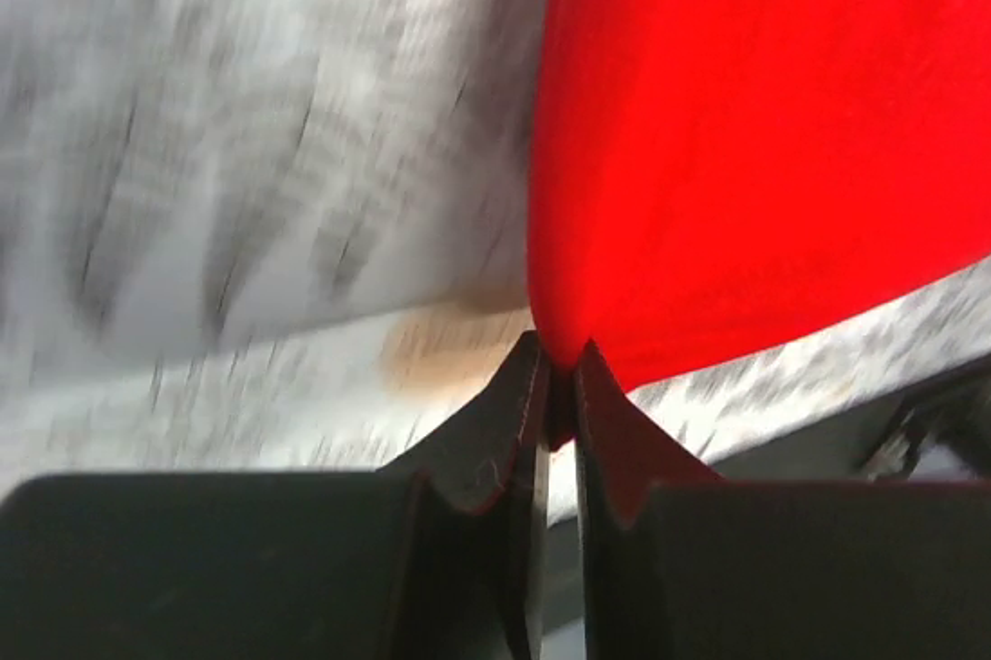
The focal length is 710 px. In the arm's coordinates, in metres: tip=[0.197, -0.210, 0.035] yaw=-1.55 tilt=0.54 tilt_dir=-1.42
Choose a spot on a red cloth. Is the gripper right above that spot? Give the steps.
Red cloth: pixel (849, 49)
Spot straight below the gripper: (505, 277)
Offset right in the image ~ 0.084 m
Offset up in the image ~ 0.039 m
Image right, in the arm's axes = (cos(yaw), sin(yaw)) = (cos(-1.55), sin(-1.55)) = (0.021, -1.000)
Image up, in the arm's axes = (-sin(yaw), cos(yaw)) = (1.000, 0.021)
Move = offset right * image right + offset up * image up = 0.084 * (0.021, -1.000) + 0.039 * (1.000, 0.021) = (0.041, -0.083) m
Goal = tip + move = (0.197, -0.210) + (0.041, -0.083) = (0.238, -0.293) m
Distance to move = sqrt(0.041**2 + (-0.083)**2) = 0.093 m
Lined up (within 0.02 m)? 0.093 >= 0.02, so no
